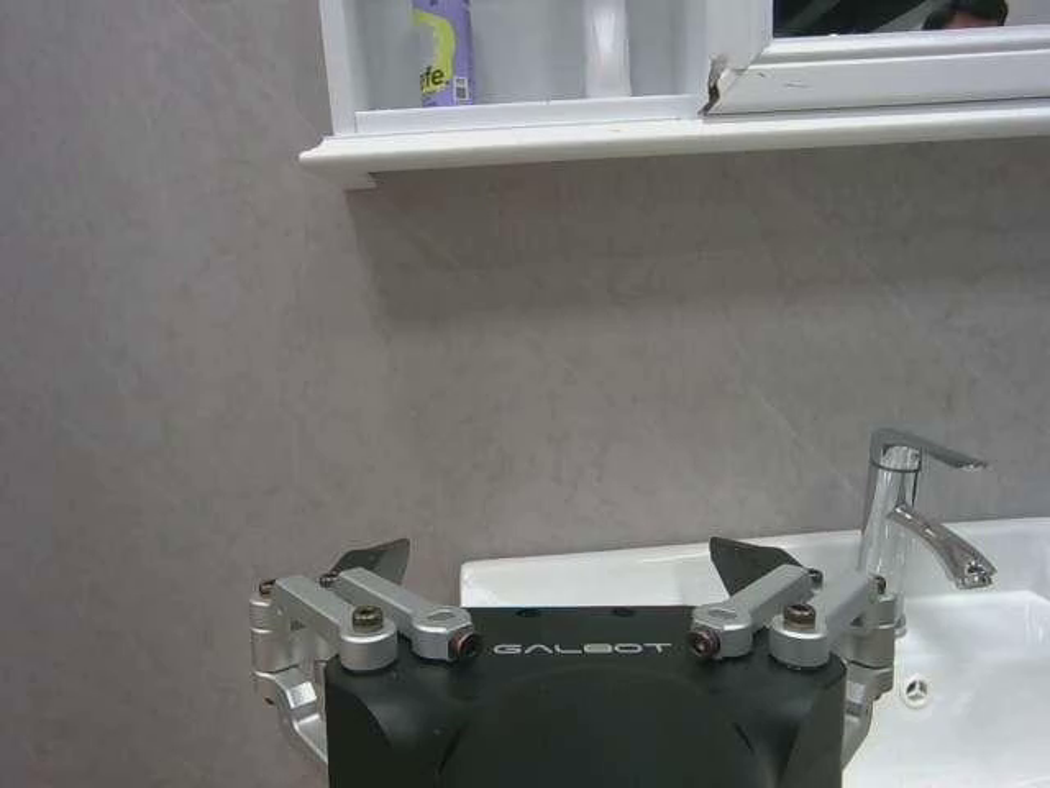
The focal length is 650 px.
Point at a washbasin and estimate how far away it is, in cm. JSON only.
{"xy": [960, 723], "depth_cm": 55.8}
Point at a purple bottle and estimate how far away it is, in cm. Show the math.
Pixel: (450, 40)
Opposite edges: (422, 54), (471, 51)
Size in pixels = √((471 - 422)² + (54 - 51)²) = 49 px
Real size ≈ 3.8 cm
Distance from the camera = focal length · real size / size in pixels = 650 · 3.8 / 49 = 50.4 cm
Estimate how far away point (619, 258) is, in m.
0.60
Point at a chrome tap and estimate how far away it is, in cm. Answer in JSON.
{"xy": [891, 517], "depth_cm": 56.3}
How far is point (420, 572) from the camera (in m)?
0.66
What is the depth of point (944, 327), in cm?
62.7
